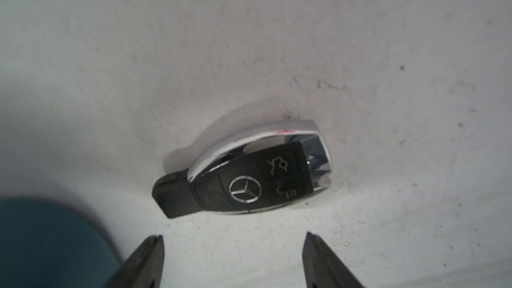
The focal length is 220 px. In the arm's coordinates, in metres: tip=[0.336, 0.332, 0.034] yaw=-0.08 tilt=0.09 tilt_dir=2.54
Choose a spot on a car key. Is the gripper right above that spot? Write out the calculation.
Car key: pixel (244, 177)
Going straight down, the gripper lands at: (238, 212)
Gap right in the image: about 0.002 m
Gap up in the image: about 0.032 m
Image right, in the arm's axes = (cos(yaw), sin(yaw)) = (cos(-0.08), sin(-0.08)) = (0.997, -0.080)
Image up, in the arm's axes = (-sin(yaw), cos(yaw)) = (0.080, 0.997)
Move = gap right * image right + gap up * image up = 0.002 * (0.997, -0.080) + 0.032 * (0.080, 0.997) = (0.005, 0.032) m
Goal = tip + move = (0.336, 0.332) + (0.005, 0.032) = (0.341, 0.364) m
Length of the move = sqrt(0.005^2 + 0.032^2) = 0.032 m
Lined up (within 0.02 m)? 0.032 >= 0.02, so no
